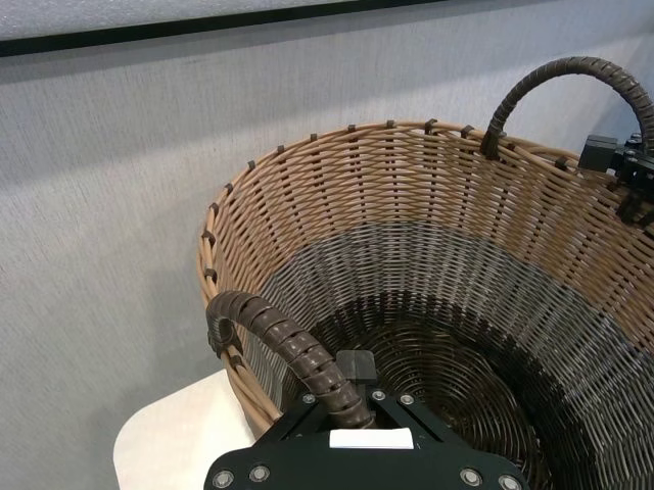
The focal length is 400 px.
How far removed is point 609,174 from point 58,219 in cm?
50.5

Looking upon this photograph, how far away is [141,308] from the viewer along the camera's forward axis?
550 millimetres

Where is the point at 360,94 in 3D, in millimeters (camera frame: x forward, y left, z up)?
(532, -50, 206)

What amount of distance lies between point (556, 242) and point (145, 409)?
0.495 m

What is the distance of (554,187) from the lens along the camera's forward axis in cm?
33.8

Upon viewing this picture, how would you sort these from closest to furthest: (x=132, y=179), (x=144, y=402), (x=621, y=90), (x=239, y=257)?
(x=621, y=90) < (x=239, y=257) < (x=132, y=179) < (x=144, y=402)

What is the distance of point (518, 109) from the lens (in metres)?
0.752

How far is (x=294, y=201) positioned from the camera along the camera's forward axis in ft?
1.354

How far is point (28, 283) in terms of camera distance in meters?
0.439

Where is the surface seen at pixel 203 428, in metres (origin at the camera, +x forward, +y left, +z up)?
(0.482, 0.143, -0.217)

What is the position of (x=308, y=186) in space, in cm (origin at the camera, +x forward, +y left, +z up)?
(41.5, 1.5, 6.5)

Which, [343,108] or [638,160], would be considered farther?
[343,108]

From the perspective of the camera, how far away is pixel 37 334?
484mm

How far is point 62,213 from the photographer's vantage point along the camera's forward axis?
0.414 metres

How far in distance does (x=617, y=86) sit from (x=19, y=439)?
79.7 cm

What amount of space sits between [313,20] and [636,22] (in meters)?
0.749

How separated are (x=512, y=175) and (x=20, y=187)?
0.460 meters

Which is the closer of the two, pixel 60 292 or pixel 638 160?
pixel 638 160

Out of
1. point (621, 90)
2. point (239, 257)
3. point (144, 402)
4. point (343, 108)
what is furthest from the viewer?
point (144, 402)

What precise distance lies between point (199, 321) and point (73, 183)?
29.5 cm

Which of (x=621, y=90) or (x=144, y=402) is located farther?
(x=144, y=402)

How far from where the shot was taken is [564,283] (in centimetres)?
36.2

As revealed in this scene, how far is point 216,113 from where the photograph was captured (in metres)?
0.440
